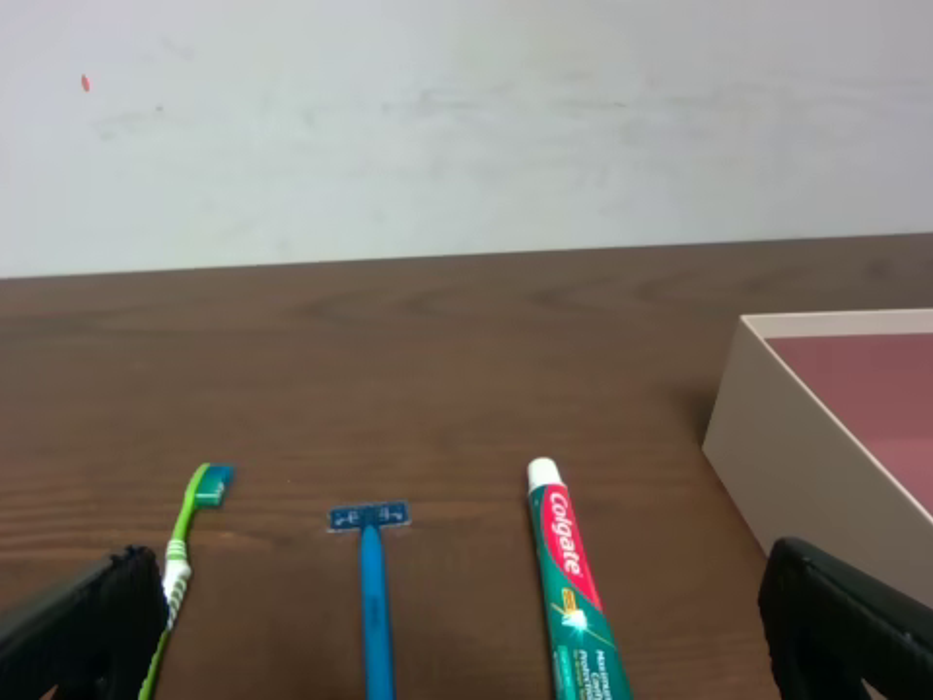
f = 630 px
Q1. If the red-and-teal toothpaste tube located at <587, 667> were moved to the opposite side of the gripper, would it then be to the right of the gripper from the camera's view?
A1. no

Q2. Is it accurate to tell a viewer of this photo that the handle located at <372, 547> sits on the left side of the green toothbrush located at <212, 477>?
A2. no

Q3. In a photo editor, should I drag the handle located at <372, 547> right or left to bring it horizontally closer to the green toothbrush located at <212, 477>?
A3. left

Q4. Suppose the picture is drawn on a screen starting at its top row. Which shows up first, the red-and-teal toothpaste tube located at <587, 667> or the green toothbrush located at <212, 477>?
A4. the green toothbrush

